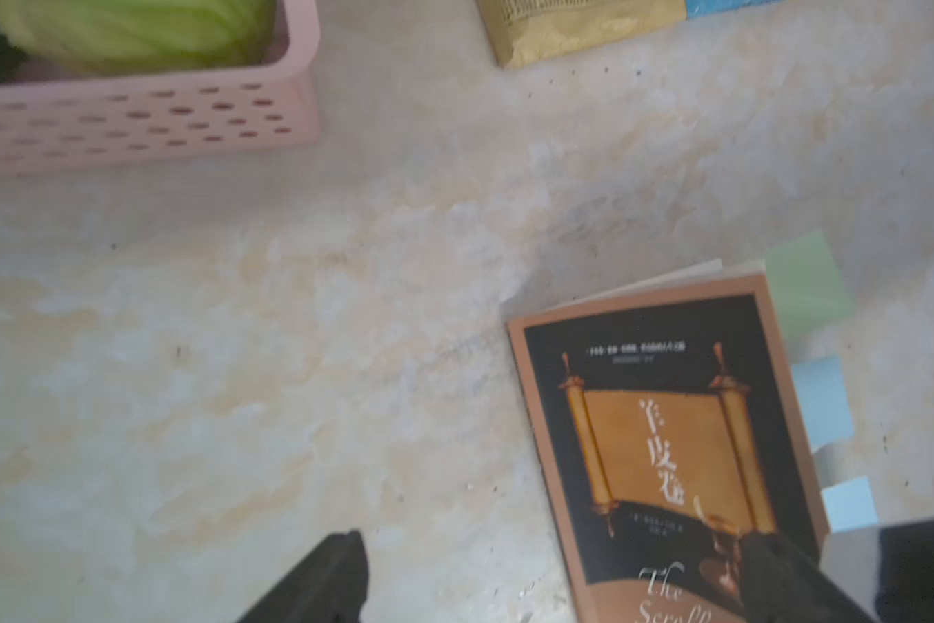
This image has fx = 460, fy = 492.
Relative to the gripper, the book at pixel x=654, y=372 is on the right.
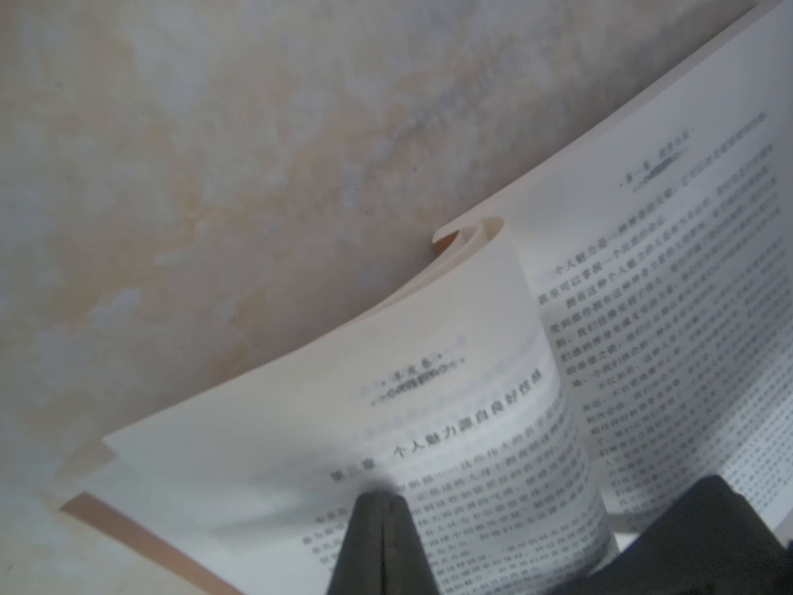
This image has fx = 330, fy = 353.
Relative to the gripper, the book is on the right.
